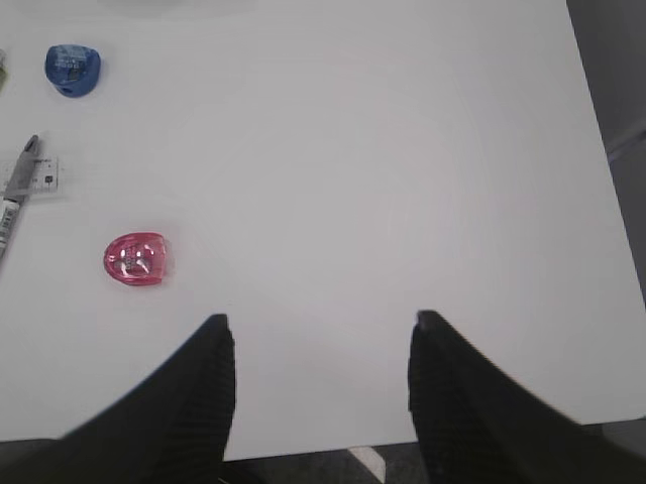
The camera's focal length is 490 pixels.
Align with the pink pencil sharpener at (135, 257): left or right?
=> left
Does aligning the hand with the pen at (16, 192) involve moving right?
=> No.
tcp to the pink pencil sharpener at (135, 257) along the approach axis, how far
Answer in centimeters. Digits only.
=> 21.8
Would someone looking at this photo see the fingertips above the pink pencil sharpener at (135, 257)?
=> No.
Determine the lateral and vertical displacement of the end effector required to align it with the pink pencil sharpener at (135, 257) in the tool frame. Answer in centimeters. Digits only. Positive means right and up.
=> [-12.8, -9.6]
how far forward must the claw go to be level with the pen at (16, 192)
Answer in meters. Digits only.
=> 0.249
